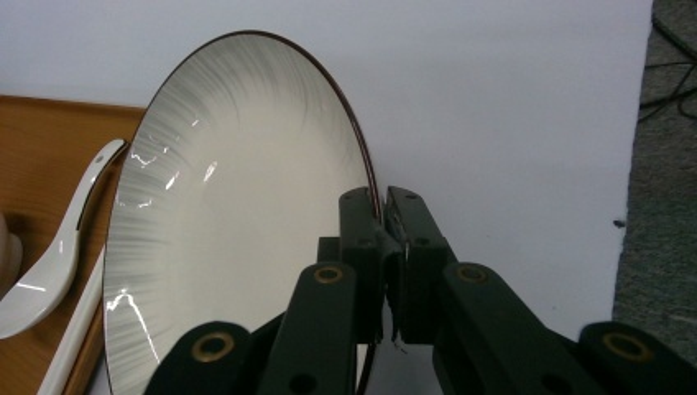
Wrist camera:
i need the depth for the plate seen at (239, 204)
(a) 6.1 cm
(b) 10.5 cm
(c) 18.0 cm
c
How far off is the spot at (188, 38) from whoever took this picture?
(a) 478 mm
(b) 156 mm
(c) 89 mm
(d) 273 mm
d
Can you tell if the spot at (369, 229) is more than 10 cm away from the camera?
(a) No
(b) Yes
a
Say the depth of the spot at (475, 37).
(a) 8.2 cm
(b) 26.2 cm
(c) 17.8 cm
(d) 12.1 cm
c
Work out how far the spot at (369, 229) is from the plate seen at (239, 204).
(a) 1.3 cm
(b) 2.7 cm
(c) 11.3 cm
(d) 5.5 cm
c
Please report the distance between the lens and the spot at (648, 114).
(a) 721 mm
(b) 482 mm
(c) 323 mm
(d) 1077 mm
a
